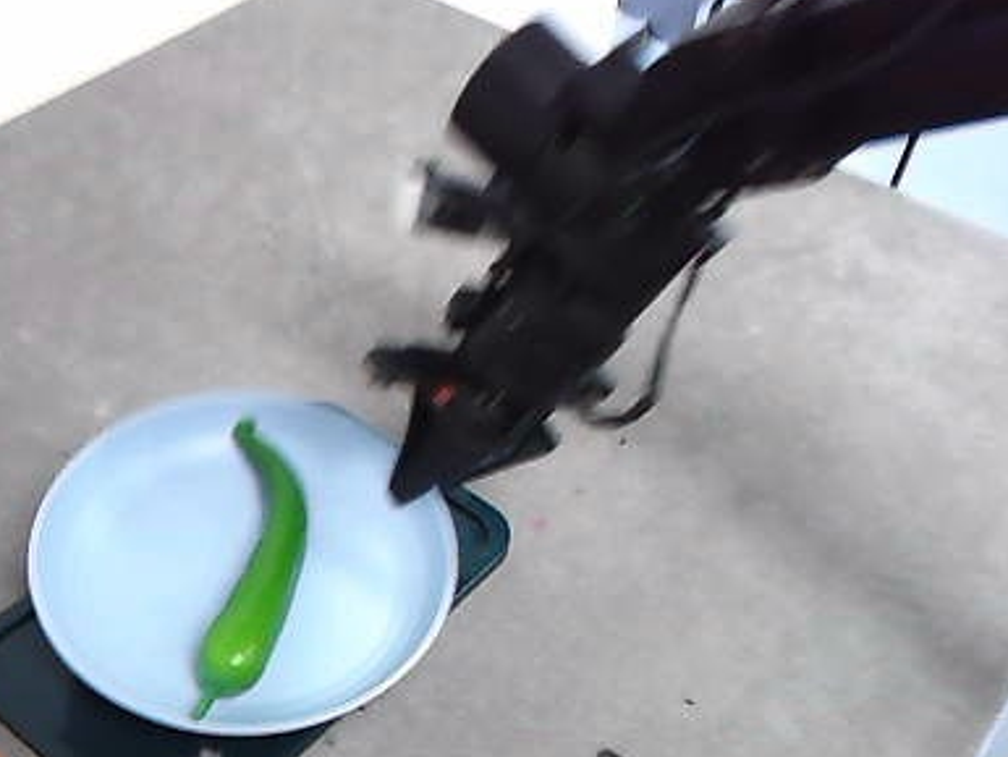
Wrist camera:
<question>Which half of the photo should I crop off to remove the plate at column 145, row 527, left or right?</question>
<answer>left</answer>
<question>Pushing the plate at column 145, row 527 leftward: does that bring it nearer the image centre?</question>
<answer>no</answer>
